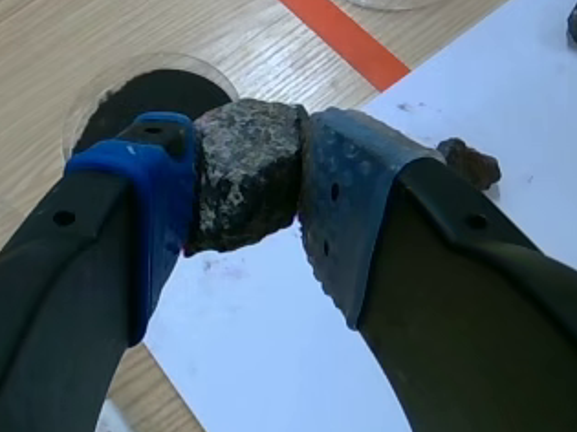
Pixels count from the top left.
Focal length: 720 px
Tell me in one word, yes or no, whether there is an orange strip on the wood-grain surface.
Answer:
Yes
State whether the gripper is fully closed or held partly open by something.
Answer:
Partly open, around a rock
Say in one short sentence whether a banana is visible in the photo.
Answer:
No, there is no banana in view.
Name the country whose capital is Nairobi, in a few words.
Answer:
Kenya
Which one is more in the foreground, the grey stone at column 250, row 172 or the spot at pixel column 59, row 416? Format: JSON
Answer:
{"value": "spot at pixel column 59, row 416"}
